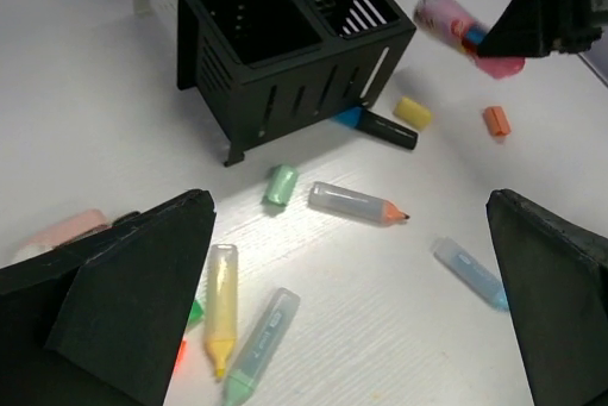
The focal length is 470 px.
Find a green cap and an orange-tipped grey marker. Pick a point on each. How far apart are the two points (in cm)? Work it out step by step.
Green cap: pixel (281, 188), depth ≈ 43.7 cm
Orange-tipped grey marker: pixel (325, 197), depth ≈ 45.6 cm
Offset across the image ≈ 4.1 cm
Depth offset = 45.6 - 43.7 = 1.9 cm
Straight-line distance = √(offset across the image² + depth offset²) = √(4.1² + 1.9²) = 4.5 cm
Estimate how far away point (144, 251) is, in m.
0.106
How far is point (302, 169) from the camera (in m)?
0.472
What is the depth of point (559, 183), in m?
0.587
